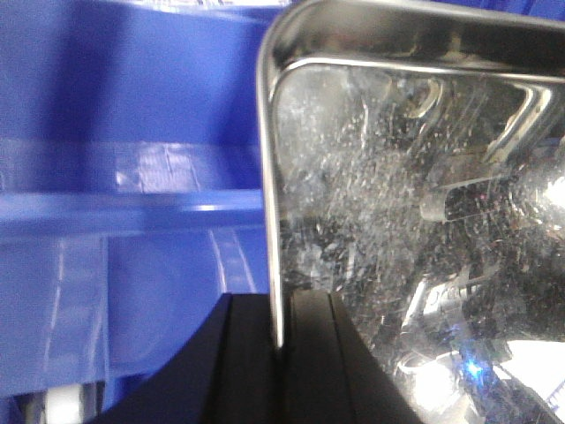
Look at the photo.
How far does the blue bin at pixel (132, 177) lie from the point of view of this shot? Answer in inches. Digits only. 18.7
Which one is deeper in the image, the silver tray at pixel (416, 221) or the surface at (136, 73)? surface at (136, 73)
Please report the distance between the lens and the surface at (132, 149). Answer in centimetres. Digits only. 50.6
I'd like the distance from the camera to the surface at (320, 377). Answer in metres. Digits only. 0.076
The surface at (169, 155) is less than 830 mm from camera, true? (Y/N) Y
